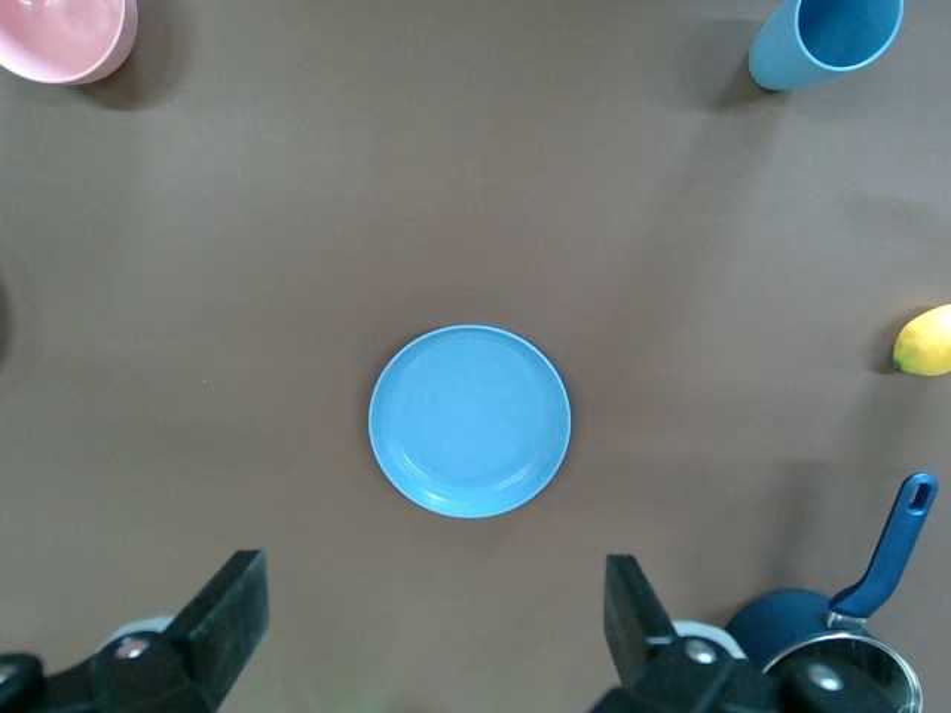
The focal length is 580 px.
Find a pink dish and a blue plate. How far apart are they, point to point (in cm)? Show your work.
Pink dish: at (54, 40), depth: about 51.7 cm
Blue plate: at (470, 412), depth: about 58.3 cm
Offset in the image plane: about 50.8 cm
Depth offset = 58.3 - 51.7 = 6.6 cm
Straight-line distance = sqrt(offset in the image plane^2 + depth offset^2) = sqrt(50.8^2 + 6.6^2) = 51.2 cm
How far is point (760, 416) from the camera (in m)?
0.586
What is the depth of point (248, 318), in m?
0.571
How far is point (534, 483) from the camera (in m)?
0.588
